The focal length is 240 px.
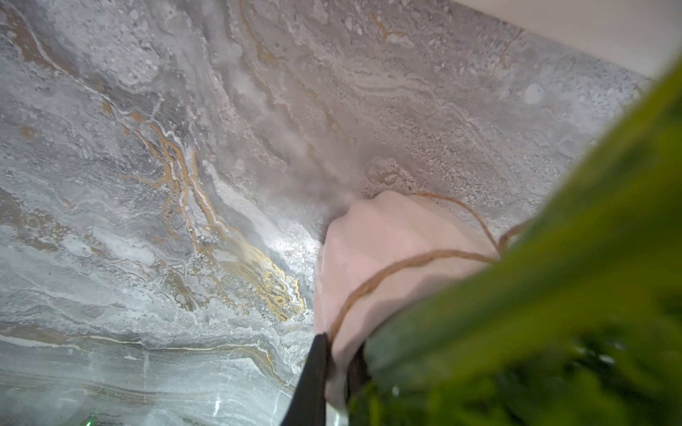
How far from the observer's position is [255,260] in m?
0.160

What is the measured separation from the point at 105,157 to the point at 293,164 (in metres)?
0.107

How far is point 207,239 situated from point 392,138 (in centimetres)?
13.0

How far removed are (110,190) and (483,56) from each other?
224 millimetres

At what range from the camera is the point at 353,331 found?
83 millimetres

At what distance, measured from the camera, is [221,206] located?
148 mm

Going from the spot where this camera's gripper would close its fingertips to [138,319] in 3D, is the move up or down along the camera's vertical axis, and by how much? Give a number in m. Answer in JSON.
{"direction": "down", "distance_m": 0.023}

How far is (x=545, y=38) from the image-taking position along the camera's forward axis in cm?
12.6

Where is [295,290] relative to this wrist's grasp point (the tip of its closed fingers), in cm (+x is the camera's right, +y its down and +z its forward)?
(-3.0, 0.3, 7.3)

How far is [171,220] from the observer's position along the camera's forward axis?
149mm

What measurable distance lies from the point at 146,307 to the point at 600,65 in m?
0.315

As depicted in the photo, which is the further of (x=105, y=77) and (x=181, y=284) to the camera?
(x=181, y=284)

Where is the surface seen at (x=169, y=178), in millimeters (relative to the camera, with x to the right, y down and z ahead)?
(-100, -17, 141)

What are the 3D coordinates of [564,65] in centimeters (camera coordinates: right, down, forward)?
(12.4, -7.4, 13.1)

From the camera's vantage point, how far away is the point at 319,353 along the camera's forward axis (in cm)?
8.1

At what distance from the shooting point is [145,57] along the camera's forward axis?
122 mm

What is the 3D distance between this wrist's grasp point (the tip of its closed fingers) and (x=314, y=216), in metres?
0.075

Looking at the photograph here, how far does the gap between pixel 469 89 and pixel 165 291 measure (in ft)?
0.744

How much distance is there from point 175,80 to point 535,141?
207 mm

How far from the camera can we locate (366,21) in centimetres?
12.1

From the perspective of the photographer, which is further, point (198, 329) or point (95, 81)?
point (198, 329)

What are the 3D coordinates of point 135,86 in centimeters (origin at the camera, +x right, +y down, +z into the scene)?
(-10.7, -6.1, 12.6)

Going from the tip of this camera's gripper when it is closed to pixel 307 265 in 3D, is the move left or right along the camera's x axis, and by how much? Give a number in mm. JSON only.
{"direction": "left", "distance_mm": 21}

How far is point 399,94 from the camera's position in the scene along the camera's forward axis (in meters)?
0.132

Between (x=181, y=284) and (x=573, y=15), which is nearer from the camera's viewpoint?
(x=573, y=15)
